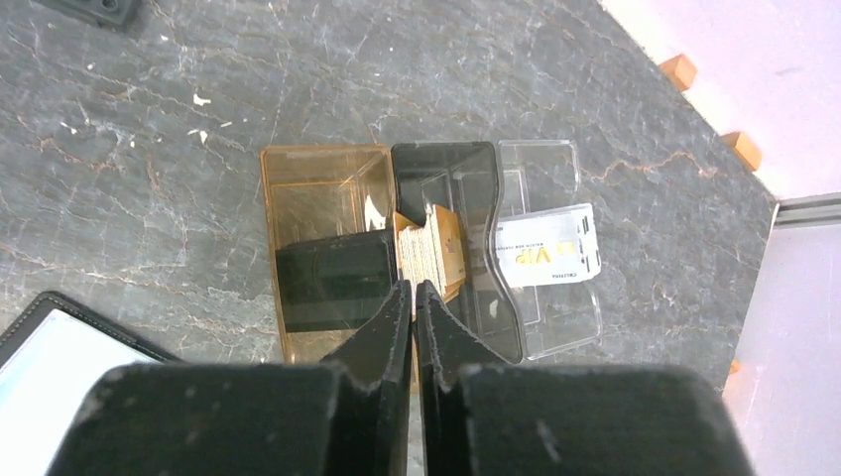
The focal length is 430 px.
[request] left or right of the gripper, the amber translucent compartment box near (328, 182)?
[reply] Left
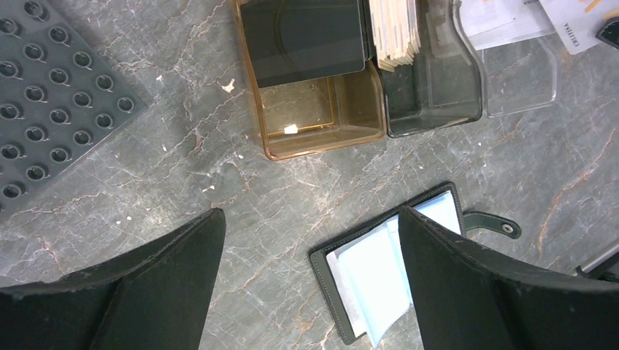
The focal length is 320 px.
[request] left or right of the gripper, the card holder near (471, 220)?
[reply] Right
